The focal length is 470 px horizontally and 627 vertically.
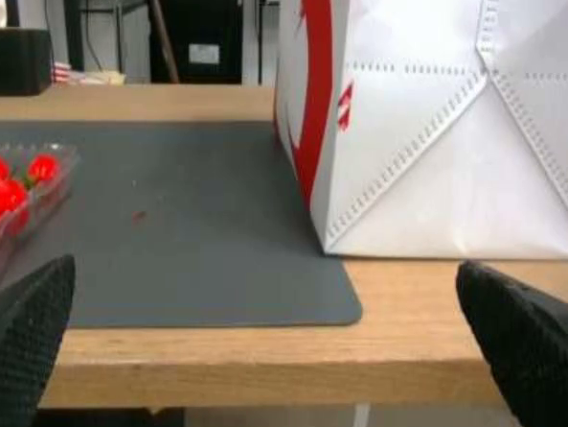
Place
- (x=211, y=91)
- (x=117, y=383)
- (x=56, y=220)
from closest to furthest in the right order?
(x=117, y=383) < (x=56, y=220) < (x=211, y=91)

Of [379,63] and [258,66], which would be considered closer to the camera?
[379,63]

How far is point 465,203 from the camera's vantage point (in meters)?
0.317

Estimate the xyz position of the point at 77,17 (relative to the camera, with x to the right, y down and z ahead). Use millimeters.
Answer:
(-633, -450, 1384)

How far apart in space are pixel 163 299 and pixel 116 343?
0.041 metres

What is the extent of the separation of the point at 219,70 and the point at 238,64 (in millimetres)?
113

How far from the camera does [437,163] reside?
0.309 meters

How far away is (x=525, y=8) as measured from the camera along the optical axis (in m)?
0.293

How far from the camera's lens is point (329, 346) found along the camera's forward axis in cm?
24.1

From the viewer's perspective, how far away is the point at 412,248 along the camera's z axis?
12.64 inches

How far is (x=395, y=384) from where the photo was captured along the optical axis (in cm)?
23.7

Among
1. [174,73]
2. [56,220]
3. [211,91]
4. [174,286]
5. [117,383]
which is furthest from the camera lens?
[174,73]

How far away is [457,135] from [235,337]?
169 mm

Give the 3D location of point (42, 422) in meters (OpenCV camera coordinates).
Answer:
(-0.674, 0.438, 1.209)

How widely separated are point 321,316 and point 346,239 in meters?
0.064

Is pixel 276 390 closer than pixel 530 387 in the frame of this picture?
No

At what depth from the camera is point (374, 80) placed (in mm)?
290

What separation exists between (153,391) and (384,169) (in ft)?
0.570

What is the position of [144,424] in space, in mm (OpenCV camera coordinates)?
(-394, 446, 1255)

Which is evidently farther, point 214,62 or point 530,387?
point 214,62

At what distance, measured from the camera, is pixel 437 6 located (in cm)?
28.5

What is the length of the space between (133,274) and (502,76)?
9.56 inches

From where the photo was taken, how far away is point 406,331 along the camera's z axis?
0.257 m
